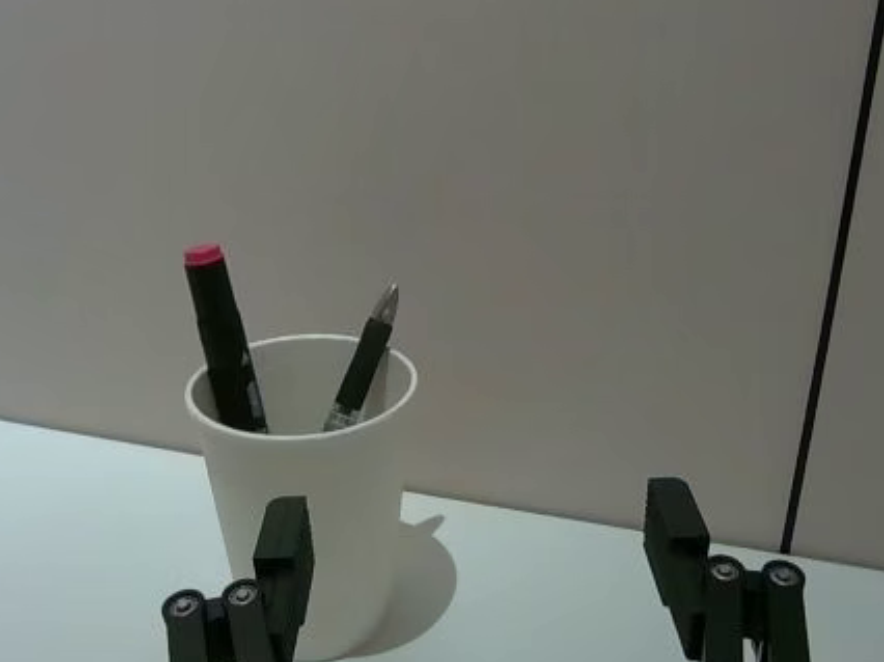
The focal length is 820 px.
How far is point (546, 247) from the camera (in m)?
0.377
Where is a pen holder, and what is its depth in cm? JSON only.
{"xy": [347, 470], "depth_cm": 29.6}
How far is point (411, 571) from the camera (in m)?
0.388
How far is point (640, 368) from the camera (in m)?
0.387
